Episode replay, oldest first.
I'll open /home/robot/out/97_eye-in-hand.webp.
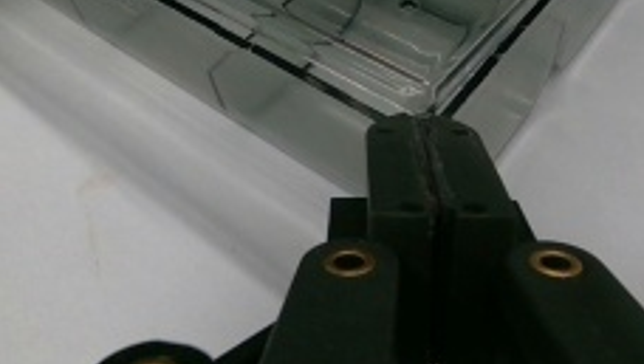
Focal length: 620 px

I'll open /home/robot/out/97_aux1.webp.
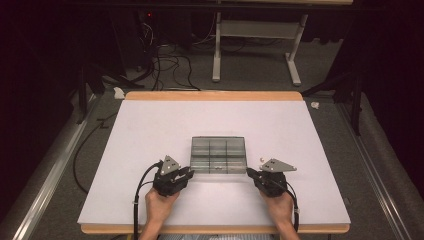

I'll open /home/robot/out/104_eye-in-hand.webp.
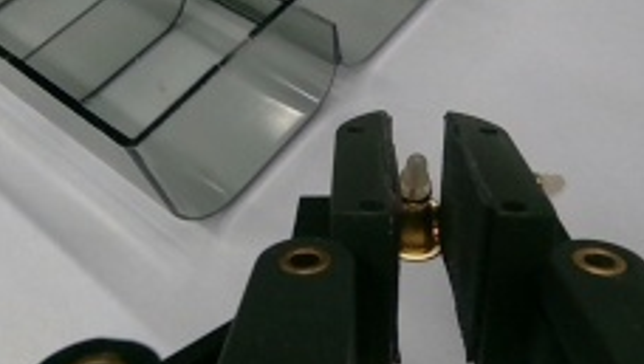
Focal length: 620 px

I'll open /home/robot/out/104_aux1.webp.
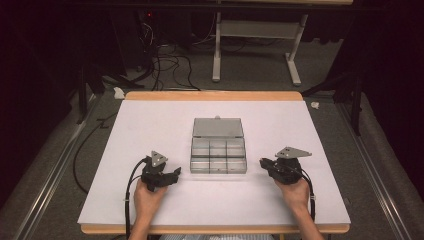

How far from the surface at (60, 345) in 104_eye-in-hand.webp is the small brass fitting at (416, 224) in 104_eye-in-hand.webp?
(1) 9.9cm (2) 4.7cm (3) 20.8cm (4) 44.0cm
(1) 9.9cm
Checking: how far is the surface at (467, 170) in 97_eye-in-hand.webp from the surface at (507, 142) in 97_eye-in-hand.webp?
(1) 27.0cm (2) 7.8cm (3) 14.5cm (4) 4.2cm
(2) 7.8cm
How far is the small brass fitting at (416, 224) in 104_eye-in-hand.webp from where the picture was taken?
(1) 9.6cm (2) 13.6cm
(1) 9.6cm
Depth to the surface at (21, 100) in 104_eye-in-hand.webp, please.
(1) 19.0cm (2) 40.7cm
(1) 19.0cm
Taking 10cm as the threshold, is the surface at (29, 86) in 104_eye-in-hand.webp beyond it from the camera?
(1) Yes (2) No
(1) Yes
